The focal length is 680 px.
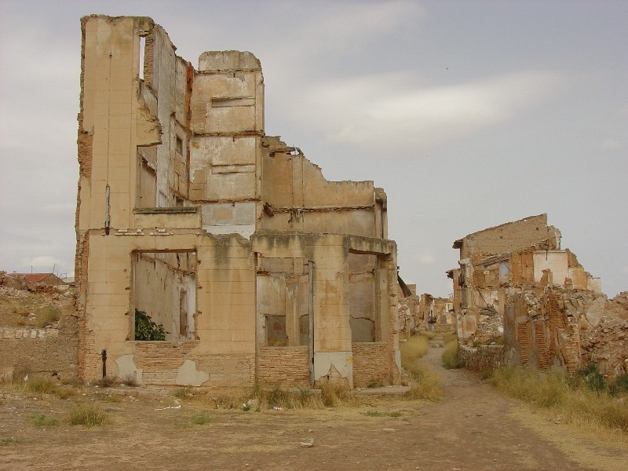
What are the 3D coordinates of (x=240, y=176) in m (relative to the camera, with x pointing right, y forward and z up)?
(-2.87, 26.61, 2.32)

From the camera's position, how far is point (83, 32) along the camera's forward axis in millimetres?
18531

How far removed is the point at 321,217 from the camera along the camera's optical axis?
28391 millimetres

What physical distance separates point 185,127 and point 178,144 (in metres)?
1.09

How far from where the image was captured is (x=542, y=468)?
29.1 feet

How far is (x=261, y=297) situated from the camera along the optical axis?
26984mm

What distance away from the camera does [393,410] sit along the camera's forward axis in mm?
15070

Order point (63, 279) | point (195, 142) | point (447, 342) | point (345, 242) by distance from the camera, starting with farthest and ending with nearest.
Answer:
point (447, 342) → point (63, 279) → point (195, 142) → point (345, 242)

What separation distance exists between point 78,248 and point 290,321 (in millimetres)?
11131

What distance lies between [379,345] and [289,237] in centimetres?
389

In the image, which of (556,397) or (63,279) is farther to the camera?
(63,279)

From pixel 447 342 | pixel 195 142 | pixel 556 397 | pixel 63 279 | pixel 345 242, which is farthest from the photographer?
pixel 447 342

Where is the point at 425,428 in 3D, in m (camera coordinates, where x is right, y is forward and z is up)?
(2.06, 12.54, -3.55)

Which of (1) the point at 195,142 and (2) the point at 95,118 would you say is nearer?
(2) the point at 95,118

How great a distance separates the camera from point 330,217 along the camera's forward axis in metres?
28.4

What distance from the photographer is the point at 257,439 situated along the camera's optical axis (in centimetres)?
1081

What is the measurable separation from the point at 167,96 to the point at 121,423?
14232 millimetres

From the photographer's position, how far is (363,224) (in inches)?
1113

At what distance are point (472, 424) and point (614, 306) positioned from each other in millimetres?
5178

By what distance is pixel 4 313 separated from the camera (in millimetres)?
23188

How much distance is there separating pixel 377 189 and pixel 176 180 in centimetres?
864

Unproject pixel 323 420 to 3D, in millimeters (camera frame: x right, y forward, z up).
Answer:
(178, 13383, -3637)

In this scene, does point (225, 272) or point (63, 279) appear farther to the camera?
point (63, 279)
